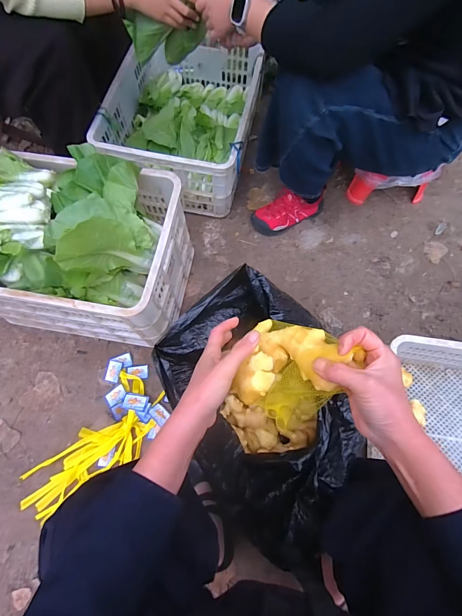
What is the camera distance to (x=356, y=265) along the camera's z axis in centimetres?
99.3

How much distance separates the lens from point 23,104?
0.80 metres

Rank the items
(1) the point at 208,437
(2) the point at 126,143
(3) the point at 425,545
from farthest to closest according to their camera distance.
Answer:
(2) the point at 126,143, (1) the point at 208,437, (3) the point at 425,545

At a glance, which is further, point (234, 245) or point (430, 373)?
point (234, 245)

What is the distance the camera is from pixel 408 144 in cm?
74.7

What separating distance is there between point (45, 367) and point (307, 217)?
2.971 feet

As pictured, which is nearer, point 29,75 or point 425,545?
point 425,545

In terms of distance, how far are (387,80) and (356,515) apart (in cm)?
80.7

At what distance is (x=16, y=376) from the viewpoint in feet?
2.83

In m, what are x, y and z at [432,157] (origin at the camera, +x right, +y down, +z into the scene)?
(0.507, -0.379, 0.799)

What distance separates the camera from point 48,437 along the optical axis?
0.80 m

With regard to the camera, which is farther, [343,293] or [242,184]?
[242,184]

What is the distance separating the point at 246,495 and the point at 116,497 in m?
0.36

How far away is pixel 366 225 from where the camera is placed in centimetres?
104.4

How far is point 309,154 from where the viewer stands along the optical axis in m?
0.73

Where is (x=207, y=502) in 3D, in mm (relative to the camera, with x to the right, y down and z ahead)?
(-49, 405, 662)

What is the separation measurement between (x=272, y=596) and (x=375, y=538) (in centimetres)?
14.3

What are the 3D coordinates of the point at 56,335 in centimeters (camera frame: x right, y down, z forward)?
(-49.3, 7.9, 89.9)

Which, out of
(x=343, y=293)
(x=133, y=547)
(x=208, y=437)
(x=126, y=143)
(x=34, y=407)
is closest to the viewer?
(x=133, y=547)

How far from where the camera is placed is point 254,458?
643mm

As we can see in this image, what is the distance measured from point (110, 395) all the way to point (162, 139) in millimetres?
787

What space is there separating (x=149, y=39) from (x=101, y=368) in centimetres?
83.5

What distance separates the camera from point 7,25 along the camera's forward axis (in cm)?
68.7
